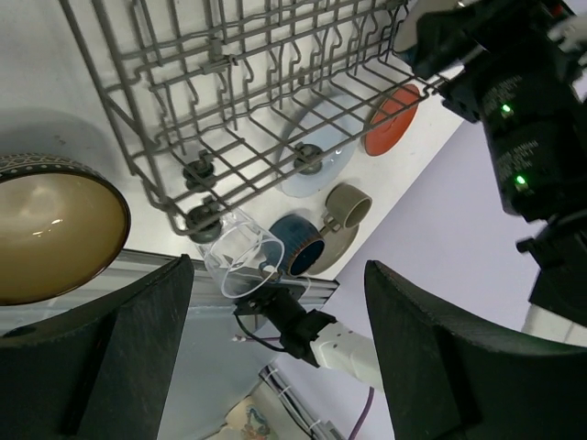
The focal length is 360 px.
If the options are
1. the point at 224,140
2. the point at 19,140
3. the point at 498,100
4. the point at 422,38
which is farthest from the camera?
the point at 224,140

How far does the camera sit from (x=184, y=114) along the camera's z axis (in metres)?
0.311

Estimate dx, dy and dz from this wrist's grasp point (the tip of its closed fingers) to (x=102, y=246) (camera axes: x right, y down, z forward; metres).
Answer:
(-0.143, 0.001, 0.131)

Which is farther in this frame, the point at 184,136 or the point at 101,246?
the point at 184,136

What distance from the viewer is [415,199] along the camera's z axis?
34.80 inches

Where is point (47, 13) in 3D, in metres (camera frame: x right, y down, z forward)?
(-0.144, -0.123, 0.209)

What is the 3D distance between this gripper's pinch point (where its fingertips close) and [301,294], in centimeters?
63.8

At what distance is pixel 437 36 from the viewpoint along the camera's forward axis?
30.4cm

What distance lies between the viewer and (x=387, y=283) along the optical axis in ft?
0.374

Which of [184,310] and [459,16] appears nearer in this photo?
[184,310]

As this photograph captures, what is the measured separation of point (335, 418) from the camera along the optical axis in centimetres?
87.1

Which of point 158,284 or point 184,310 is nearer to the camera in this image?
point 158,284

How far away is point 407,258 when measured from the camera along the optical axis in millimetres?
867

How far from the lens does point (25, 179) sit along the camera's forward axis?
0.840ft

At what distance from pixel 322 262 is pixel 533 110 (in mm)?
530

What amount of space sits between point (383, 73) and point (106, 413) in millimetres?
497

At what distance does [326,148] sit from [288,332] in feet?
1.059

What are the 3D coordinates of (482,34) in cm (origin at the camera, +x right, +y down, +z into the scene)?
(14.3, -14.1, 26.5)

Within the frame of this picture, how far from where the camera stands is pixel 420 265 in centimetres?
85.1

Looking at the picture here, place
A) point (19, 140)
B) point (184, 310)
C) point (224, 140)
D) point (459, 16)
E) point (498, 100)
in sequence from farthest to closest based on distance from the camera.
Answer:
point (224, 140) → point (459, 16) → point (498, 100) → point (19, 140) → point (184, 310)

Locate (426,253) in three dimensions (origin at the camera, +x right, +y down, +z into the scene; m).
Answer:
(0.319, 0.074, 0.849)

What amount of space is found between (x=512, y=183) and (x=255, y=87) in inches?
9.32

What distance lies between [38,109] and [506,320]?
2.809 ft

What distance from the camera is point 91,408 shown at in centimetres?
7.6

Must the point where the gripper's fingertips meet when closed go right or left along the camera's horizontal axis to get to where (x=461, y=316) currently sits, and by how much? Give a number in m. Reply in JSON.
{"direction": "right", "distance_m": 0.046}

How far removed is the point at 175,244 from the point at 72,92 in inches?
8.09

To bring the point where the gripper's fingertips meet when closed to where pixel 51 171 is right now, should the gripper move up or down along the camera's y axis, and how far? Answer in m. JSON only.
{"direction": "up", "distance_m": 0.048}
